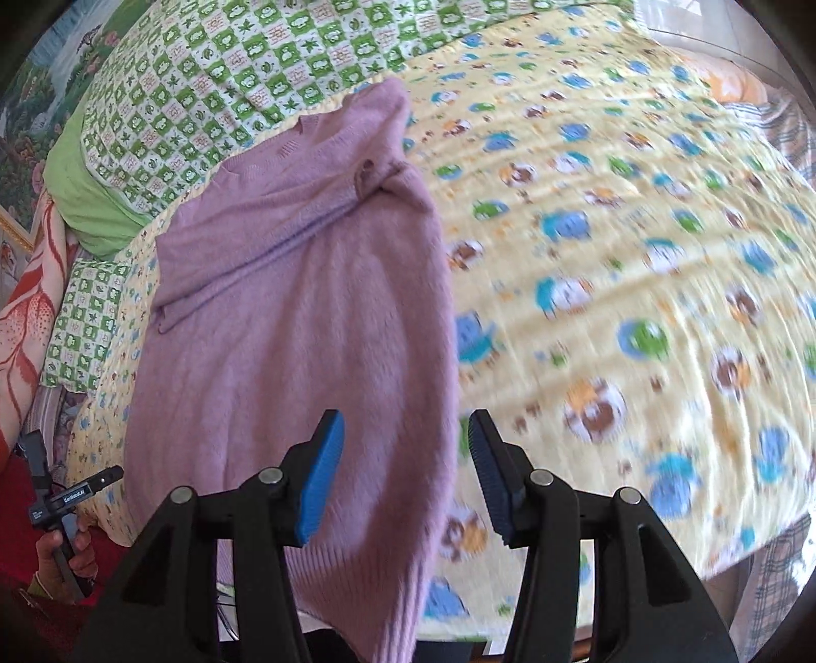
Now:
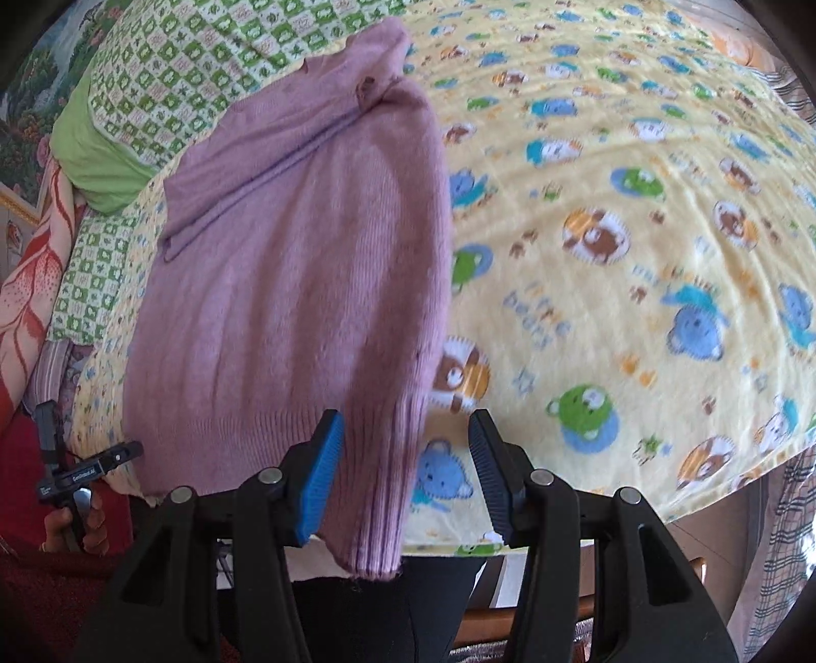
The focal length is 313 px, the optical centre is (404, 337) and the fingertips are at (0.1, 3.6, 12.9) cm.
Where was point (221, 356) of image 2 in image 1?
[228, 464]
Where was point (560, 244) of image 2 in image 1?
[561, 418]
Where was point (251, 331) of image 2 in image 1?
[258, 447]
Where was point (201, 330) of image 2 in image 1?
[205, 432]
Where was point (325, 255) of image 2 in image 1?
[331, 395]
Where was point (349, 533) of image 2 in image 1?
[370, 642]
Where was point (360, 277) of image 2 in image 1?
[370, 441]
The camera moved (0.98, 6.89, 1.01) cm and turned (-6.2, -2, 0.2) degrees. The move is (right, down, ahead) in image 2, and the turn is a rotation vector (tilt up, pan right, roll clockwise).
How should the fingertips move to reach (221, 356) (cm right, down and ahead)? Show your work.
In image 1: (228, 464)
Lens distortion: too large to triangulate
Estimated depth ≈ 20.9 cm
Right of the camera ≈ -14.0 cm
Down from the camera ≈ 1.5 cm
From the fingertips = (right, down, depth) - fingertips = (-14.0, 1.5, 20.9) - (0.1, 3.6, 12.9) = (-14.1, -2.1, 8.0) cm
Between the fingers? no
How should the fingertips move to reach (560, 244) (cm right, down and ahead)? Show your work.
In image 1: (561, 418)
Lens distortion: too large to triangulate
Estimated depth ≈ 12.9 cm
Right of the camera ≈ 7.4 cm
Down from the camera ≈ -4.4 cm
From the fingertips = (right, down, depth) - fingertips = (7.4, -4.4, 12.9) - (0.1, 3.6, 12.9) = (7.3, -8.0, 0.0) cm
Between the fingers? no
